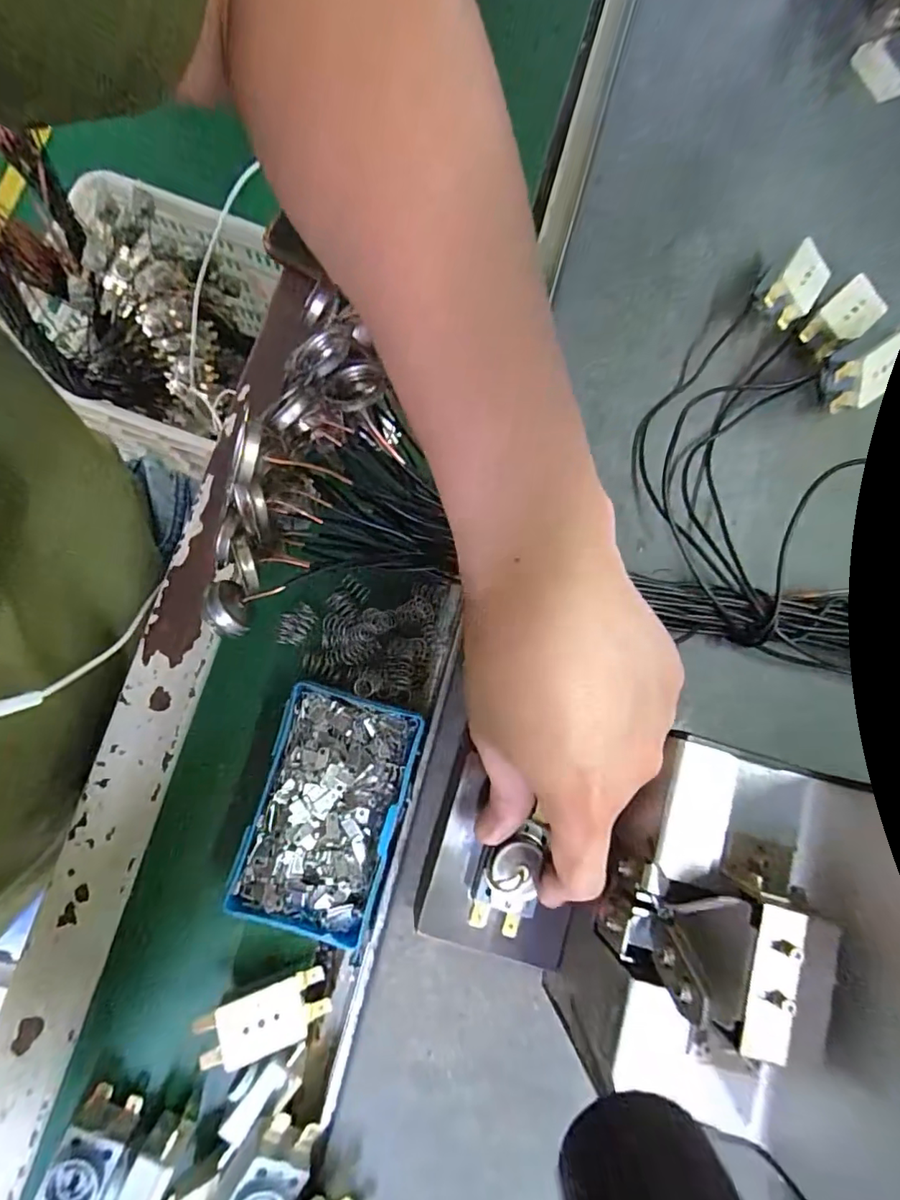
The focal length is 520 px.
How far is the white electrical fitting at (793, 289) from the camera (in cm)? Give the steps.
Edges: (822, 257), (769, 316)
Physical size ~ 4.6 cm
Size in pixels = sqrt((822 - 769)**2 + (316 - 257)**2) = 79 px
Distance from the camera = focal length * physical size / size in pixels = 520 * 4.6 / 79 = 30.3 cm
